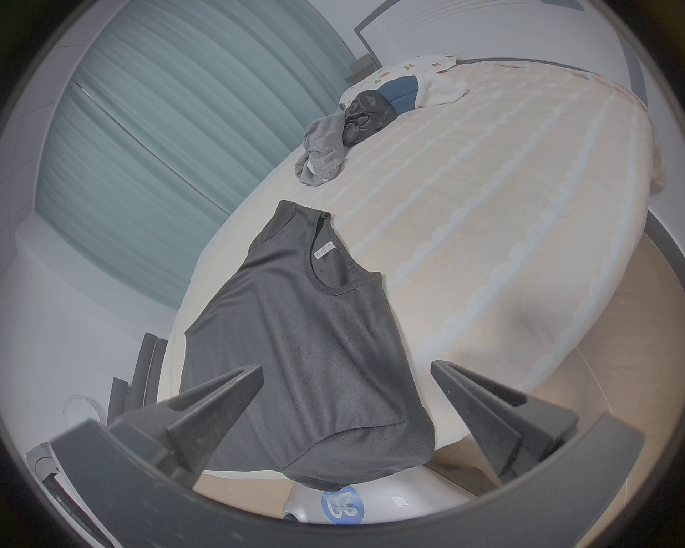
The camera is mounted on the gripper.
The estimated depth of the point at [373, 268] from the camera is twenty-one centimetres.
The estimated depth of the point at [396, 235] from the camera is twenty-two centimetres.
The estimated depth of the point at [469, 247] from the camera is sixteen centimetres.
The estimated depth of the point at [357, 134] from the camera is forty-three centimetres.
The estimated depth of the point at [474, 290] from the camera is fourteen centimetres.
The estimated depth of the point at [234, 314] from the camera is thirty-six centimetres.
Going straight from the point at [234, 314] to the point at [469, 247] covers forty-two centimetres.
